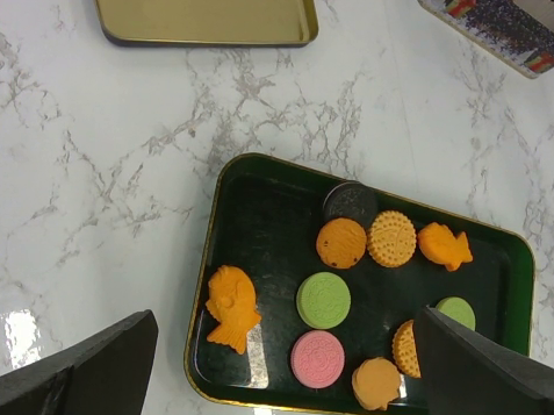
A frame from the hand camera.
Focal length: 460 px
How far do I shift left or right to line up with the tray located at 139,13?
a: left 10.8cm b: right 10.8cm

a

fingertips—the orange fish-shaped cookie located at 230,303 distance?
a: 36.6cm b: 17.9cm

b

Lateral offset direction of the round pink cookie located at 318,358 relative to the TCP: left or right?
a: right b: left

a

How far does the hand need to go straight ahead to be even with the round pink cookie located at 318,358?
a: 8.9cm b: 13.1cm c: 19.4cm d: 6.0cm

a

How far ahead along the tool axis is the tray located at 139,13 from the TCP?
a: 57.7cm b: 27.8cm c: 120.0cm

b

